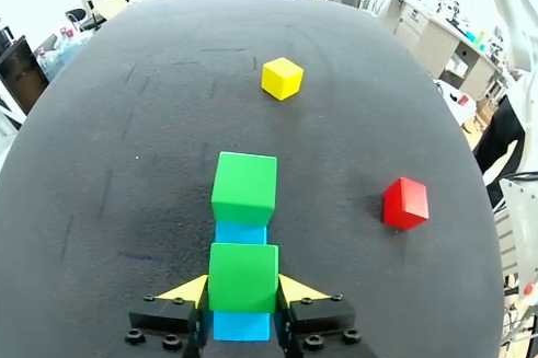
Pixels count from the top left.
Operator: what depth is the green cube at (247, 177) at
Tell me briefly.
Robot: The depth of the green cube at (247, 177) is 11.4cm.
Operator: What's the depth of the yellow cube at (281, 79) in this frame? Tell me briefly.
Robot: The yellow cube at (281, 79) appears at a camera distance of 20.3cm.
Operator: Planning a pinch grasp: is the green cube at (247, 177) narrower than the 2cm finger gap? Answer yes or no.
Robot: No.
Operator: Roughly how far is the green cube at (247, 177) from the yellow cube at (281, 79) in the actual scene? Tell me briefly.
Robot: The green cube at (247, 177) and the yellow cube at (281, 79) are 14.0cm apart.
